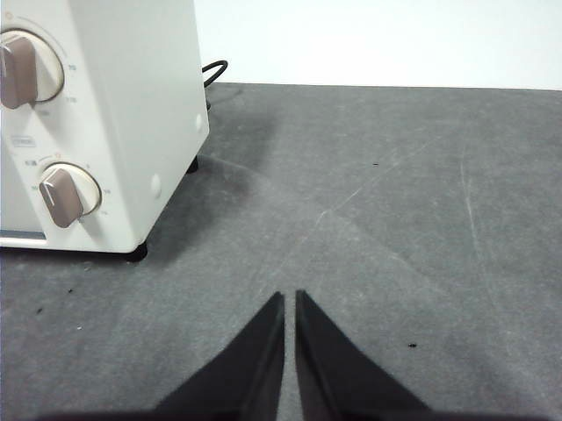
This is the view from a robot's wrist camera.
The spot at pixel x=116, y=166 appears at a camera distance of 9.4 in.
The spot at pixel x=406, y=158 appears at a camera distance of 17.9 in.
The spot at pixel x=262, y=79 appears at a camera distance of 27.0 in.
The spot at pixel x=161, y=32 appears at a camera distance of 11.3 in.
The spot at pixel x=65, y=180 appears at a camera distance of 9.2 in.
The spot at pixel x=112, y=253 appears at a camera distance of 12.4 in.
